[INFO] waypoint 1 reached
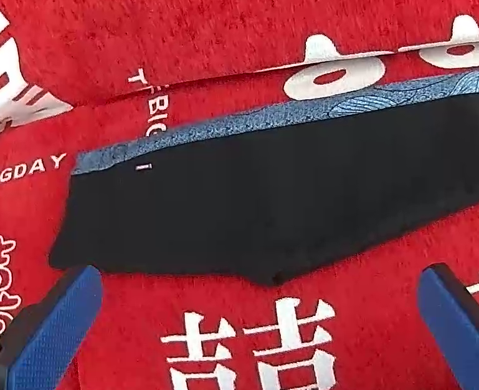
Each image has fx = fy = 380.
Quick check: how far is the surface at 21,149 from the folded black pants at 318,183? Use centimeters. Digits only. 53.0
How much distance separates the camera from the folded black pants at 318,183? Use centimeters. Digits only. 41.6
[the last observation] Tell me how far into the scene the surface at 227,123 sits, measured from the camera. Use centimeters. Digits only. 47.1
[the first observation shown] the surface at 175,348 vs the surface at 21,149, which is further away surface at 21,149
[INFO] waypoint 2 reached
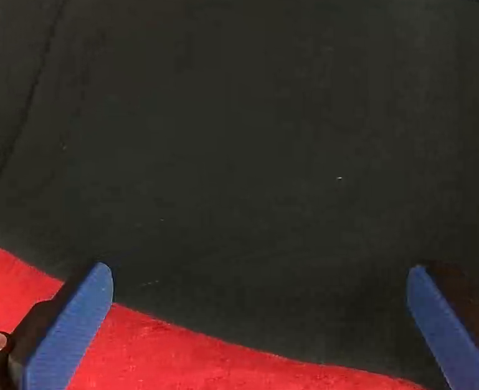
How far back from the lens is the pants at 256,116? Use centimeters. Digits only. 12.8
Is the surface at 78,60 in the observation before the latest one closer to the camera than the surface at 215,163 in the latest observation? nope
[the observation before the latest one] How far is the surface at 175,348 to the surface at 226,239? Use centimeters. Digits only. 14.4
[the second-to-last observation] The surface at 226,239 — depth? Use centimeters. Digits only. 42.3
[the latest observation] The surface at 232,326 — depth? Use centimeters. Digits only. 12.4
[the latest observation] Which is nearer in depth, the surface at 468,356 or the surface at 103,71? surface at 468,356
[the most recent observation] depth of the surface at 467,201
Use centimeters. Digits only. 12.8
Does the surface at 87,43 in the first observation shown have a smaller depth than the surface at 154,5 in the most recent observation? nope
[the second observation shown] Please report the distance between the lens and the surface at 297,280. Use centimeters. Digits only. 12.4
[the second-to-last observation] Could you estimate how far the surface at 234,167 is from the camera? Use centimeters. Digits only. 45.1
